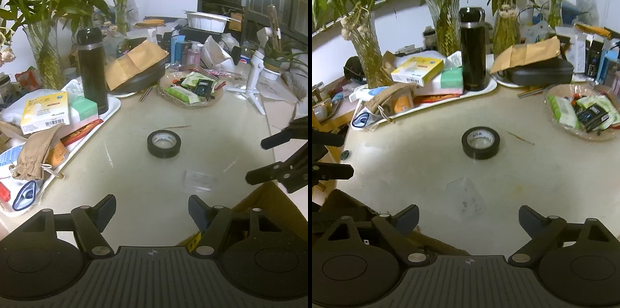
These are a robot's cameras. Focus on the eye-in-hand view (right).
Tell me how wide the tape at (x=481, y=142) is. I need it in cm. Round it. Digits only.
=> 7
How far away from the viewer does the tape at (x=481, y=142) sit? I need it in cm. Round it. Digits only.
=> 35
